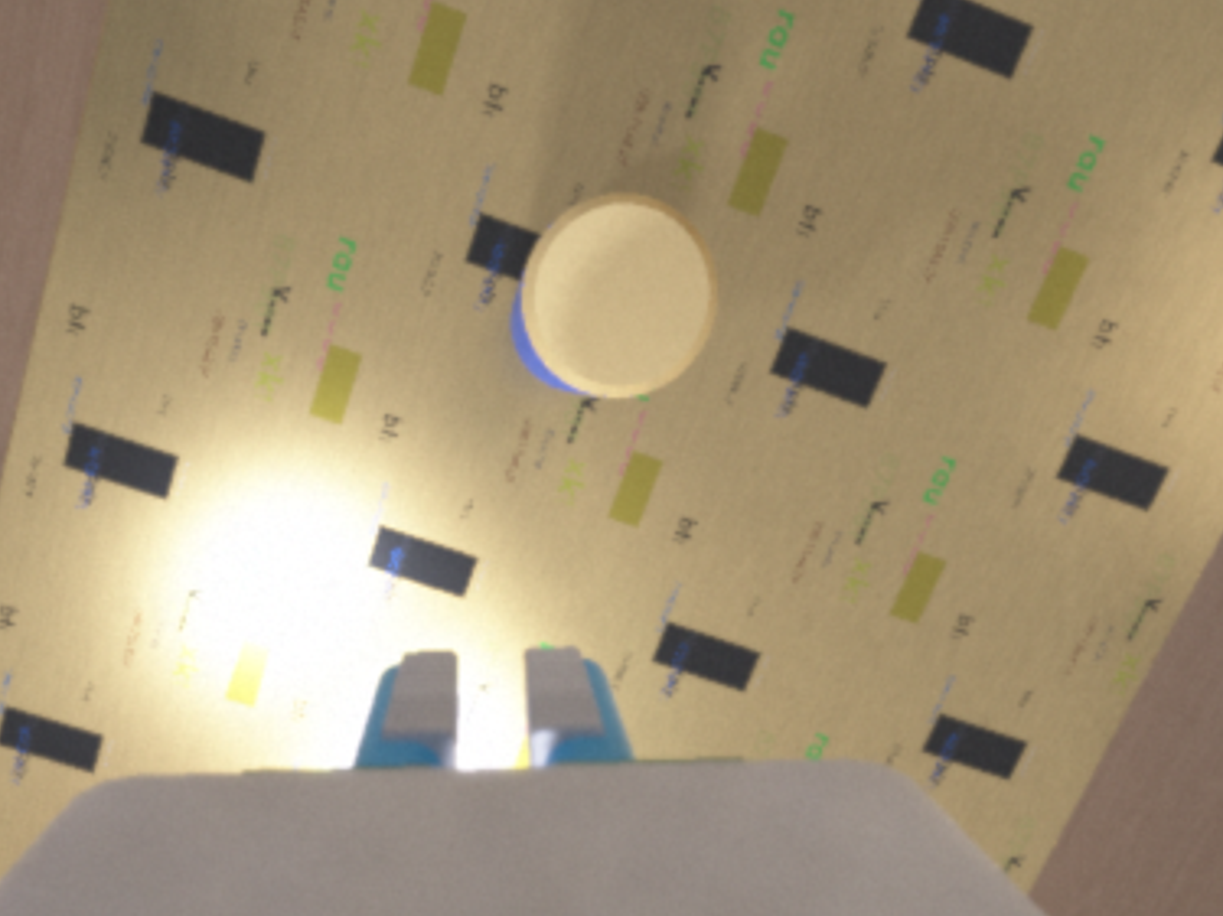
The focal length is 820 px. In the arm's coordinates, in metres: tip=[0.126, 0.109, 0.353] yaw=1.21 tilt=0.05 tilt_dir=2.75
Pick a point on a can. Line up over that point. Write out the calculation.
Can: at (614, 298)
Going straight down, the gripper lands at: (486, 483)
Gap right in the image ≈ 0.044 m
Gap up in the image ≈ 0.076 m
Image right, in the arm's axes = (cos(yaw), sin(yaw)) = (cos(1.21), sin(1.21)) = (0.353, 0.936)
Image up, in the arm's axes = (-sin(yaw), cos(yaw)) = (-0.936, 0.353)
Move = gap right × image right + gap up × image up = 0.044 × (0.353, 0.936) + 0.076 × (-0.936, 0.353) = (-0.056, 0.068) m
New position = tip + move = (0.126, 0.109) + (-0.056, 0.068) = (0.070, 0.177) m
Distance to move = √((-0.056)² + 0.068²) = 0.088 m
Lined up before moving (within 0.02 m)? 0.088 ≥ 0.02, so no
